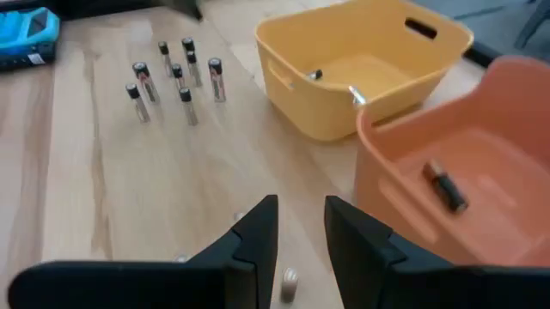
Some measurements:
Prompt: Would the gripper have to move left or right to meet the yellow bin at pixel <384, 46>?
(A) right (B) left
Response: (A)

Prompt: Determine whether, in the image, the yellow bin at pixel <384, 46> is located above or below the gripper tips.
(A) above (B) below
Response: (A)

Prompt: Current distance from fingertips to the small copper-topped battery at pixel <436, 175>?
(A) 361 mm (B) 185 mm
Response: (B)

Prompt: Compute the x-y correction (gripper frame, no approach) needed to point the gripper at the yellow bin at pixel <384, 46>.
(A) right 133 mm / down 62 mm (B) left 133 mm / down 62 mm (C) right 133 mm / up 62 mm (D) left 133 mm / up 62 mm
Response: (C)

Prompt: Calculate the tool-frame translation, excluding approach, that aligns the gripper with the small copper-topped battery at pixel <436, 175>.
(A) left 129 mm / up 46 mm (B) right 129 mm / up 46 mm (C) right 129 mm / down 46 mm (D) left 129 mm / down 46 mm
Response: (C)

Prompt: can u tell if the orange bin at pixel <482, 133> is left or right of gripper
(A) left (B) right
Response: (B)

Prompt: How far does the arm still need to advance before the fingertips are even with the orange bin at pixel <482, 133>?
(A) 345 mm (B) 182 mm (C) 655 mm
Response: (B)

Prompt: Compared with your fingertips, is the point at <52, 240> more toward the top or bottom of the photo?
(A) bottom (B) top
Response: (A)

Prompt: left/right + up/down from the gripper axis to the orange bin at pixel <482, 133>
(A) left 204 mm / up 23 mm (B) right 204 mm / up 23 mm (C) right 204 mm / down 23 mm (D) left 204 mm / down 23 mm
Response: (C)

